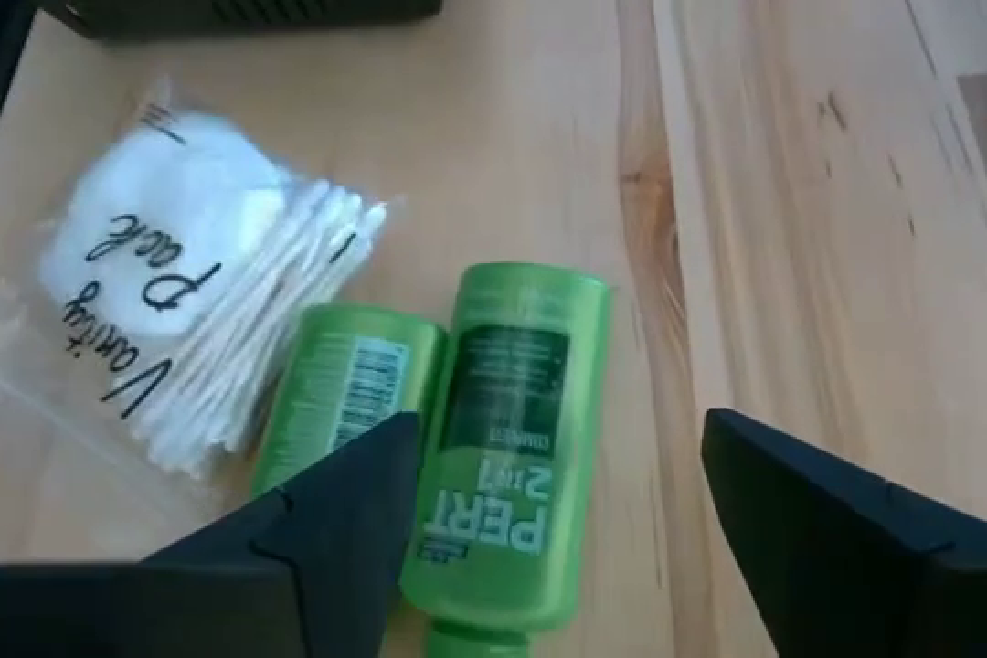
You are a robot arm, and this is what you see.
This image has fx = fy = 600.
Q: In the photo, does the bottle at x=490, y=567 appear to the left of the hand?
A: Yes
